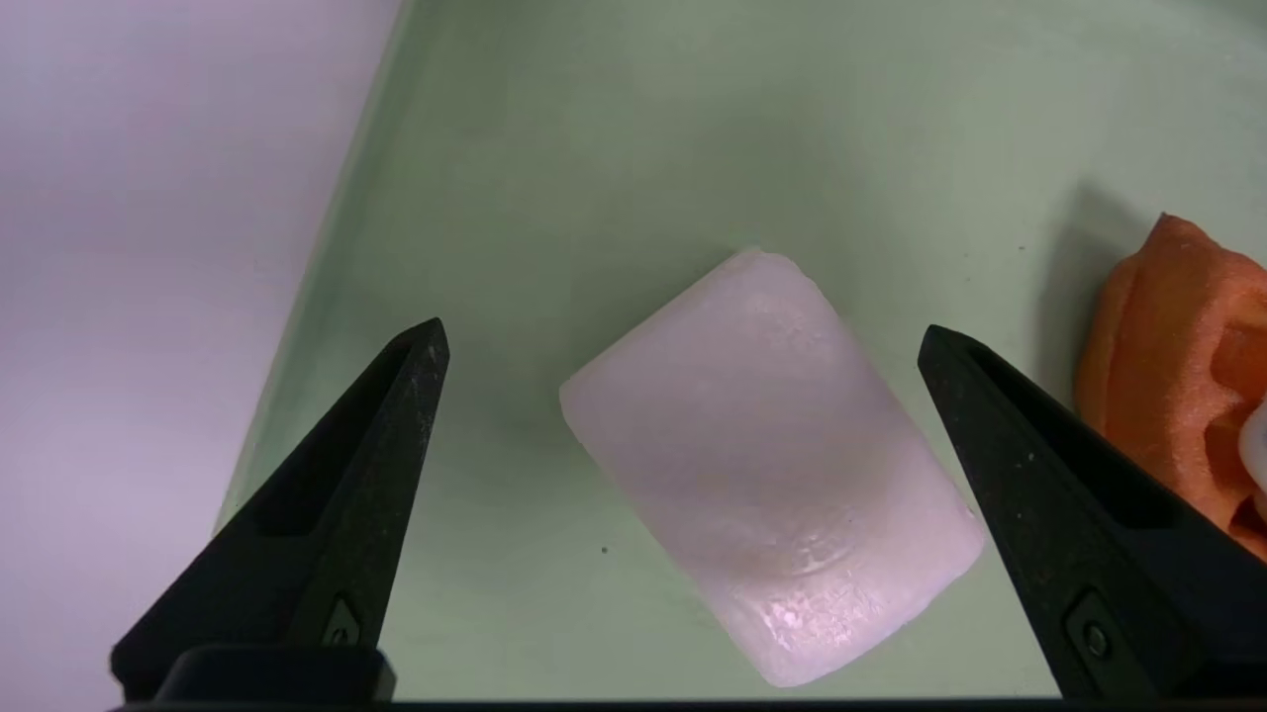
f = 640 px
the white block long side (cm): 8.7
the white block grip opening (cm): 5.9
the white block camera distance (cm): 13.5
